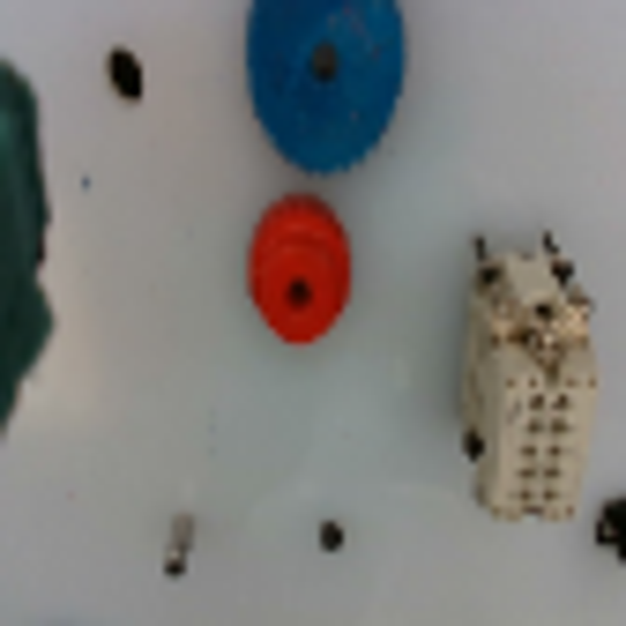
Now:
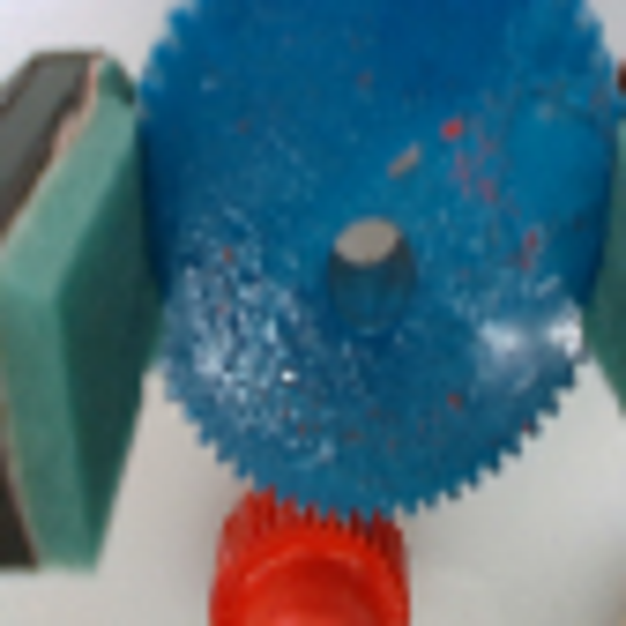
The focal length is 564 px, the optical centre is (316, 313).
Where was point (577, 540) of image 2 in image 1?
out of view
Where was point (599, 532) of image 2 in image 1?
out of view
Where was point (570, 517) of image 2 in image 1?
out of view
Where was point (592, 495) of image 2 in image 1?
out of view
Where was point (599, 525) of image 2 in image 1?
out of view
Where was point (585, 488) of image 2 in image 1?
out of view
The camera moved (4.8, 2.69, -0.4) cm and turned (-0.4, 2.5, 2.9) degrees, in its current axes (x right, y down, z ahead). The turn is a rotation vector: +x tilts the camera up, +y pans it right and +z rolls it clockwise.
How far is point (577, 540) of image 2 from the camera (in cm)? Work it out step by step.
In image 1: out of view, so can't triangulate
Depth ≈ 40.2 cm
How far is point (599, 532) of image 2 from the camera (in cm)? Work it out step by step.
In image 1: out of view, so can't triangulate
Depth ≈ 40.3 cm
